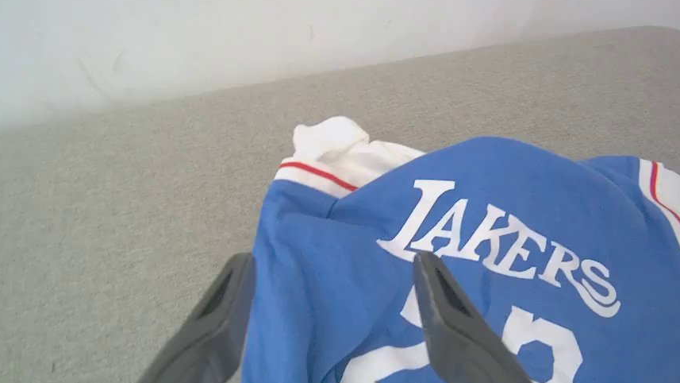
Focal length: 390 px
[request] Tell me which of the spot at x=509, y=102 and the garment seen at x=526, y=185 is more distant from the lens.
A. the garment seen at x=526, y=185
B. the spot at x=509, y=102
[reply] B
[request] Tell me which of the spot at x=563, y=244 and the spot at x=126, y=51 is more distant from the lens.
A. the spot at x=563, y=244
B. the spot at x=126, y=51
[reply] B
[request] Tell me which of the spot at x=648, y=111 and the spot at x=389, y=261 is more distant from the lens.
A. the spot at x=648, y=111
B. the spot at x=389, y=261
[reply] A
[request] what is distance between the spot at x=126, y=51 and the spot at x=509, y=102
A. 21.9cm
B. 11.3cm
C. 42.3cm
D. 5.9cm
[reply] C
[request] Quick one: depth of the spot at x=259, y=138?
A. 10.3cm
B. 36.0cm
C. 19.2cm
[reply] B
